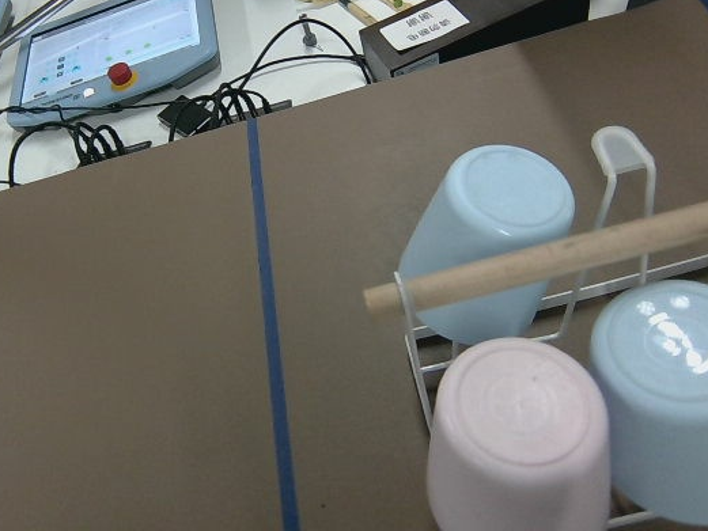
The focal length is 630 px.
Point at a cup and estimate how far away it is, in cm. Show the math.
Position in the image: (519, 435)
Opposite edges: (431, 434), (608, 434)
Apparent size = 608 − 431 = 177 px
Real size ≈ 5.9 cm
Depth = focal length × real size ÷ apparent size = 630 × 5.9 ÷ 177 = 21.0 cm
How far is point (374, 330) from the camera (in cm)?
42.9
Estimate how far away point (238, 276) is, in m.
0.486
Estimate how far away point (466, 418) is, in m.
0.222
